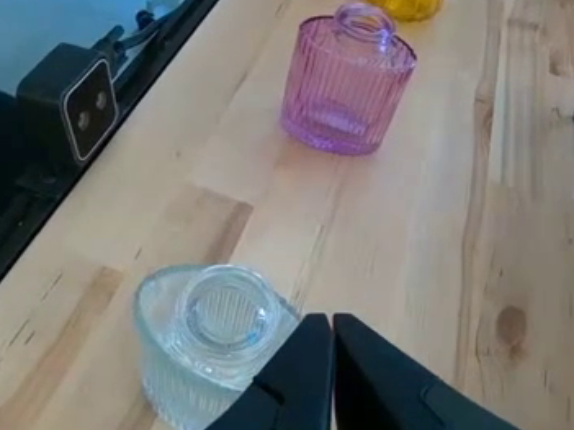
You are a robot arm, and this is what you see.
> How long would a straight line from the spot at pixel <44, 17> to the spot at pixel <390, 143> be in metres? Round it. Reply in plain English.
Estimated: 1.67 m.
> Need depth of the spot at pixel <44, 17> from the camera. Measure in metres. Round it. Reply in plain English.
The depth is 1.69 m.
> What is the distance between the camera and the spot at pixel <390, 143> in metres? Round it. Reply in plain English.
The spot at pixel <390, 143> sits about 0.36 m away.
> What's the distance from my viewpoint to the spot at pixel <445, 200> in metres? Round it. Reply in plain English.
Roughly 0.34 m.
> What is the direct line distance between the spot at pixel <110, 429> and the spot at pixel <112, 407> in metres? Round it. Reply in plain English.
0.01 m
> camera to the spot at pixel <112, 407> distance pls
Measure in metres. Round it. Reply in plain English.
0.22 m or so.
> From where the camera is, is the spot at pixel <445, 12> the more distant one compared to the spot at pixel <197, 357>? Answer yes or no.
Yes
